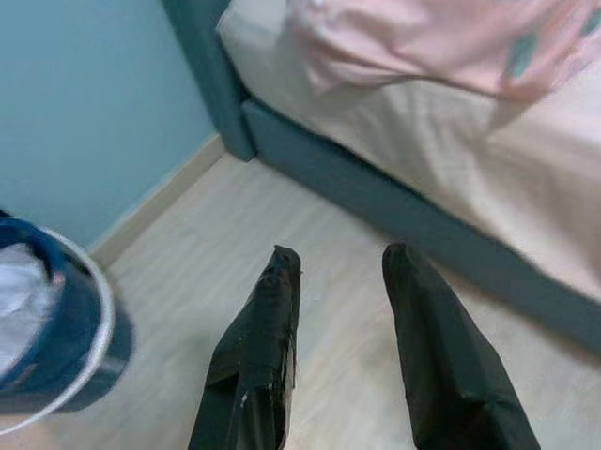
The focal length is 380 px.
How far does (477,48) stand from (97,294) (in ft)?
2.182

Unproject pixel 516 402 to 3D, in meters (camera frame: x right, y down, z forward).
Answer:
(0.034, 0.028, 0.061)

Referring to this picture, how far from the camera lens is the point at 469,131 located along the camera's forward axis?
1.562 feet

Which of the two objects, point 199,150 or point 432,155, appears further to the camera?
point 199,150

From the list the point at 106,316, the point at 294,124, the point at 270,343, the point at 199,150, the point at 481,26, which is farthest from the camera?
the point at 199,150

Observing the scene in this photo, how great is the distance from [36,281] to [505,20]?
78.1cm

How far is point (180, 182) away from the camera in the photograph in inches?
36.97

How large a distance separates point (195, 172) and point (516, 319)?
782mm

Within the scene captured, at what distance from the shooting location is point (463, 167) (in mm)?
508

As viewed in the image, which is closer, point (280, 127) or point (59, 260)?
point (59, 260)

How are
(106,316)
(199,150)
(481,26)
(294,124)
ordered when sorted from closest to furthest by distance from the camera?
1. (481,26)
2. (106,316)
3. (294,124)
4. (199,150)

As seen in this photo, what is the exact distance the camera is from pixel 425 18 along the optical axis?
432 millimetres

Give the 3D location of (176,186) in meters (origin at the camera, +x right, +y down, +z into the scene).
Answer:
(-0.314, -0.100, 0.935)

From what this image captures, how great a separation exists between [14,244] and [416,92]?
2.250 ft

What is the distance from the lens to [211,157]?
3.204ft

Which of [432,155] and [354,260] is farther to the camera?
[354,260]

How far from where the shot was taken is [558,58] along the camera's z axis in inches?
14.94

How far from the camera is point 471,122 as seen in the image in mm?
467

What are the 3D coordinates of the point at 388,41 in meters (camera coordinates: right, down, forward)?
(0.101, -0.224, 0.460)

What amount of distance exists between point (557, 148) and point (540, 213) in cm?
9.3

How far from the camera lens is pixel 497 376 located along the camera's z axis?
2.49 inches

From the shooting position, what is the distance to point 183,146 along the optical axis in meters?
0.899

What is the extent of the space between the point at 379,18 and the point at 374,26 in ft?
0.036
